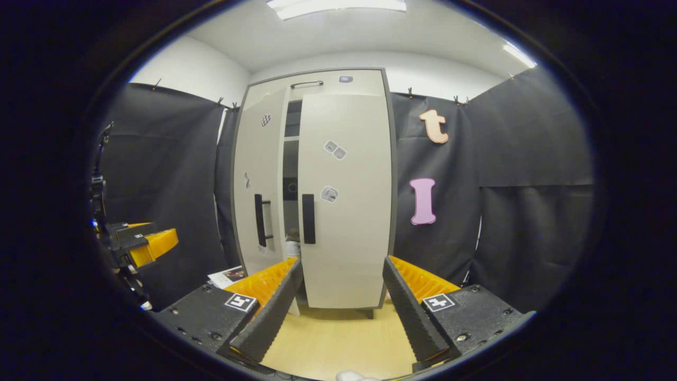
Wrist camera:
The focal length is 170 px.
Q: At what distance from the camera does the cabinet appear? Tell me briefly. Write 'absent' for anything that's not in the picture.
A: 450 millimetres, roughly.
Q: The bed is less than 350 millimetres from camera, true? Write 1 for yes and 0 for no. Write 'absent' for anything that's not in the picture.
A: absent
